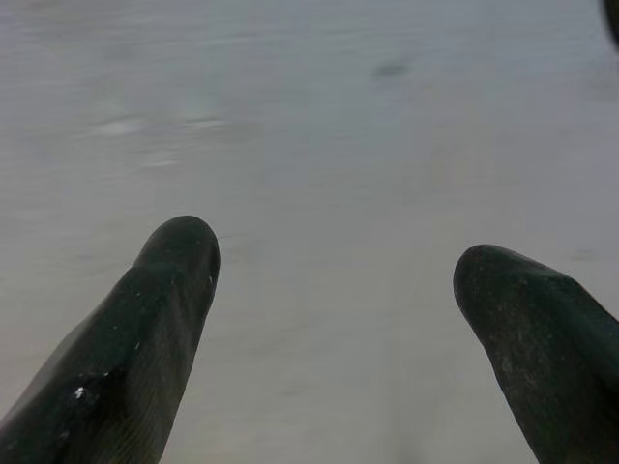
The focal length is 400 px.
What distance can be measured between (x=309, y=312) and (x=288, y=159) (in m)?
0.13

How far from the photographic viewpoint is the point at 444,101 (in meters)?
0.24

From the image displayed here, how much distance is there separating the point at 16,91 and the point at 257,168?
0.400 feet

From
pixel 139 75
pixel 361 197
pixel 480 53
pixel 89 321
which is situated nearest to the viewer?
pixel 89 321

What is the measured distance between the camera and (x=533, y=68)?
237 mm

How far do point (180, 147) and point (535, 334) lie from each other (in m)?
0.20

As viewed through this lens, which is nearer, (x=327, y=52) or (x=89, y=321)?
(x=89, y=321)

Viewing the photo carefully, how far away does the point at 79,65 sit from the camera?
18.4 cm

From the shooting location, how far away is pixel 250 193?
0.24 meters

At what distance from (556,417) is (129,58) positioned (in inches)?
8.31

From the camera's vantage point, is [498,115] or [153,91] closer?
[153,91]

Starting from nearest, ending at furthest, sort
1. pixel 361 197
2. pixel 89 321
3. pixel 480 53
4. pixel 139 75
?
pixel 89 321 < pixel 139 75 < pixel 480 53 < pixel 361 197

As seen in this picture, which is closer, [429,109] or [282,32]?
[282,32]

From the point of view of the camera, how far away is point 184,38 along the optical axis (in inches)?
7.36

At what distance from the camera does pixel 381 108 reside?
0.756ft

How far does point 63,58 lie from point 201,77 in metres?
0.06

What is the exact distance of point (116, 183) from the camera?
0.22 metres

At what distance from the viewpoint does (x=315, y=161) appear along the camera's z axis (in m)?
0.24

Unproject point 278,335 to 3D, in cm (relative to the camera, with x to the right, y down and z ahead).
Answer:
(-2.8, 8.4, 31.9)

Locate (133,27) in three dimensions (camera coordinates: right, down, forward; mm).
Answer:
(-83, -95, 180)

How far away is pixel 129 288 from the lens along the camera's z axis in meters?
0.07

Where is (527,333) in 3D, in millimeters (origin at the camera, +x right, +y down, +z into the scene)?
(40, 19, 73)

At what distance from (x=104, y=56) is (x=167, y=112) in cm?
3.7
